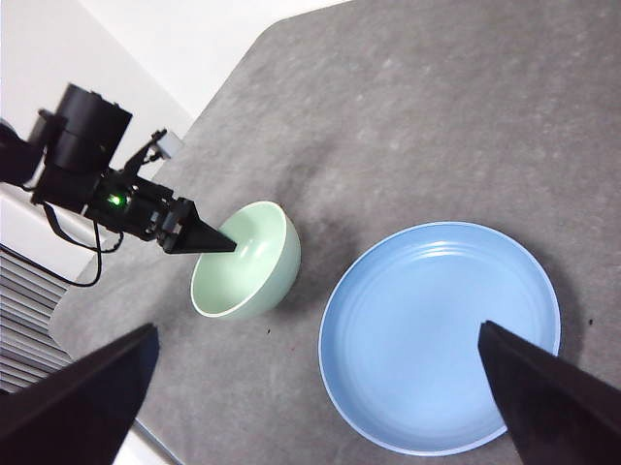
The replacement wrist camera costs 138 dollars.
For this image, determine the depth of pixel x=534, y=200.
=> 39.7 cm.
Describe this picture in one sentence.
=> A blue plate and a pale green bowl sit on a grey surface, with a black robot arm reaching to the bowl and dark gripper fingers at the lower edges.
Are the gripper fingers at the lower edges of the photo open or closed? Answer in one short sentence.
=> The gripper is open.
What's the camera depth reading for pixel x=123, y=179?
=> 43.7 cm.
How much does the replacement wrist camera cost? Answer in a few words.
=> 138 dollars
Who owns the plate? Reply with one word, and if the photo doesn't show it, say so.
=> Unknown
